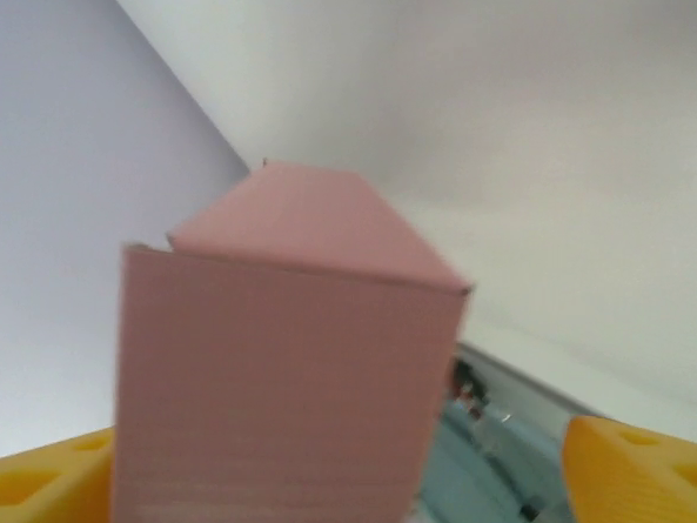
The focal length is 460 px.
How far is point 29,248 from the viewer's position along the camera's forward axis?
666mm

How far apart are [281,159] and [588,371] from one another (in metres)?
0.38

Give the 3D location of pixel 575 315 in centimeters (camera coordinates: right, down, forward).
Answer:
(11.4, 2.7, 22.6)

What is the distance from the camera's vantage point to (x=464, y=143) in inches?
7.93

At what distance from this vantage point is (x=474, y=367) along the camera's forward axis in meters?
0.46

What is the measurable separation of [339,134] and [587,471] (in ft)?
0.89

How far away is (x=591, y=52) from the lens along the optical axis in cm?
12.2

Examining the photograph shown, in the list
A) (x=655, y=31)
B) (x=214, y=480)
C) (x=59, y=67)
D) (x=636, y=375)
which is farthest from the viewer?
(x=59, y=67)

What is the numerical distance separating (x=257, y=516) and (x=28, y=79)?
76.6 centimetres

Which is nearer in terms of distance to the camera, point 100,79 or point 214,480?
point 214,480

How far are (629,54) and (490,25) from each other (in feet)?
0.15

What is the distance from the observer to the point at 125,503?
0.07m

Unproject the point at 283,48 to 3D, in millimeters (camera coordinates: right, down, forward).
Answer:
(-41, -134, 291)

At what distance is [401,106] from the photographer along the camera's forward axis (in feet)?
0.73

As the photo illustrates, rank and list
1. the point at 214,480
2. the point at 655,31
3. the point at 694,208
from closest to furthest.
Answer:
1. the point at 214,480
2. the point at 655,31
3. the point at 694,208

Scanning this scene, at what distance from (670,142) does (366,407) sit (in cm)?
11.4

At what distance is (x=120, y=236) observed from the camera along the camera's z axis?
706mm

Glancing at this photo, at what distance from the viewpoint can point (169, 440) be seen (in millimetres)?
61

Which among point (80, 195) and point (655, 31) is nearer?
point (655, 31)

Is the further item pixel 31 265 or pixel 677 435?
pixel 31 265

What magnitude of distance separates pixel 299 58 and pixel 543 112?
7.06 inches

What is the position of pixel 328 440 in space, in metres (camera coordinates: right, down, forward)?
(-0.003, 0.025, 0.065)

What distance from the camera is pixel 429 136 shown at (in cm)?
22.2
